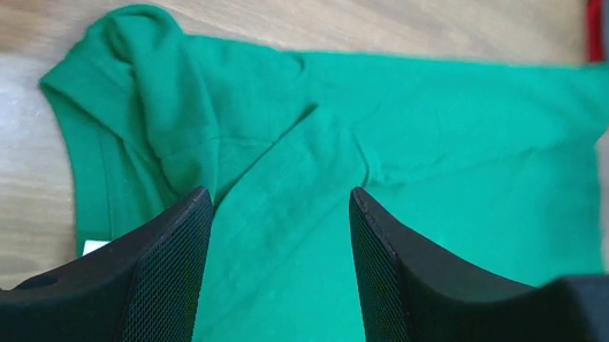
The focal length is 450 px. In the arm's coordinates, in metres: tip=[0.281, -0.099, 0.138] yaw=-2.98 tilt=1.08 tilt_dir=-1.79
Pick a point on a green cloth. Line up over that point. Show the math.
Green cloth: pixel (476, 151)
Where the gripper would land: (165, 192)
Error right in the picture ≈ 0.287 m
Error up in the picture ≈ 0.030 m
Picture right, in the arm's axes = (cos(yaw), sin(yaw)) = (cos(-2.98), sin(-2.98)) = (-0.987, -0.161)
Picture up, in the arm's axes = (-sin(yaw), cos(yaw)) = (0.161, -0.987)
Move = error right × picture right + error up × picture up = 0.287 × (-0.987, -0.161) + 0.030 × (0.161, -0.987) = (-0.278, -0.076) m
Target = tip + move = (0.281, -0.099) + (-0.278, -0.076) = (0.003, -0.175) m
Distance to move = √((-0.278)² + (-0.076)²) = 0.288 m
Lined up before moving (within 0.02 m)? 0.288 ≥ 0.02, so no
